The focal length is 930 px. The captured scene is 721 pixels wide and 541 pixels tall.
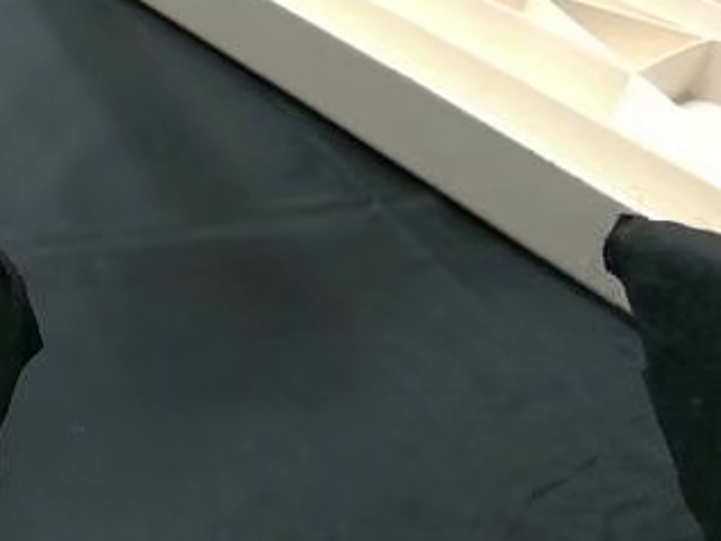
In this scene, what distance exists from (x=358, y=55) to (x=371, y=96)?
19 mm

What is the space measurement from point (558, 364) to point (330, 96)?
15.8 centimetres

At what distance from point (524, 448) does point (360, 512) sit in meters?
0.059

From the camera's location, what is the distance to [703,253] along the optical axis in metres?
0.092

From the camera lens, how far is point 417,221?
14.10 inches

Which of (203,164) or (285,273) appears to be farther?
(203,164)

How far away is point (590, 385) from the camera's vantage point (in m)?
0.305

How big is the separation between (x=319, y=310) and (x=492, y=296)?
0.069m

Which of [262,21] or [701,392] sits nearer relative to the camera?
[701,392]

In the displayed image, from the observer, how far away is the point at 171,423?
0.239 m

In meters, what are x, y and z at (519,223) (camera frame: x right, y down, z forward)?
(0.059, -0.018, 0.359)

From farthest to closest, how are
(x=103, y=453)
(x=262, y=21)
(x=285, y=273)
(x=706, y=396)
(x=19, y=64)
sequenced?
(x=262, y=21) > (x=19, y=64) > (x=285, y=273) > (x=103, y=453) > (x=706, y=396)

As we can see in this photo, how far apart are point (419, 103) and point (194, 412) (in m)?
0.180

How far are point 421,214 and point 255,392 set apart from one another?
129 millimetres

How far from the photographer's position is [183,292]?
28.3 centimetres

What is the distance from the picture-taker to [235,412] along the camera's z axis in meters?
0.249

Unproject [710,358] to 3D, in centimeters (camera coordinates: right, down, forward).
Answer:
(3.2, 0.8, 8.9)

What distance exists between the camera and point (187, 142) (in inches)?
14.01

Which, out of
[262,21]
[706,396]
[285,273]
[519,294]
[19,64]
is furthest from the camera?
[262,21]

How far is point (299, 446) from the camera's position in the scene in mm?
247

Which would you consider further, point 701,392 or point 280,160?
point 280,160

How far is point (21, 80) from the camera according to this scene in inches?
14.07

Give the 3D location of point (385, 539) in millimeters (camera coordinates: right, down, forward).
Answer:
(5, 65, 232)
